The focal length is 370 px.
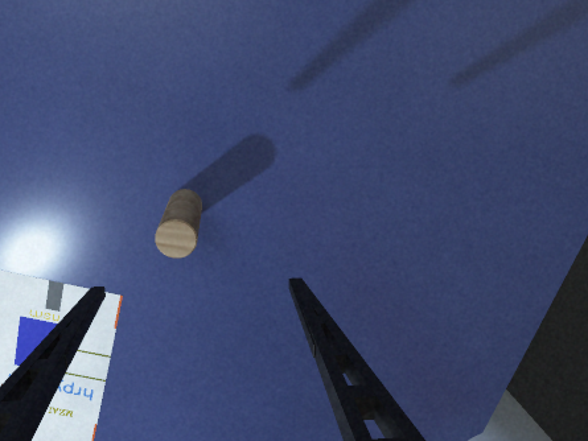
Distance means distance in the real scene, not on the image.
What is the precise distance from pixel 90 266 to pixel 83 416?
12.2cm

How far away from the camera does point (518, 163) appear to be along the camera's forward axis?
0.813ft

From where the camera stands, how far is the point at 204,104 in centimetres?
19.6

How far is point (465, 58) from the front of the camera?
0.710 ft

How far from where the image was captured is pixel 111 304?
0.763 ft

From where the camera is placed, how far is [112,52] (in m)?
0.175

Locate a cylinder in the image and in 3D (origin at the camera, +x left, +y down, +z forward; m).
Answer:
(180, 225), at (0.056, 0.002, 0.170)

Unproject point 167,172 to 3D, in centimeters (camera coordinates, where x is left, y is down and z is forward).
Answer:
(7.7, -2.9, 20.7)

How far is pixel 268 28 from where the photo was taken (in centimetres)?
18.8

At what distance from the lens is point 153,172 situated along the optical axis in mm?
205

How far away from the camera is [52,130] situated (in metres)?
0.184

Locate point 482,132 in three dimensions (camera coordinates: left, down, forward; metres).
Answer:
(-0.104, -0.053, 0.236)
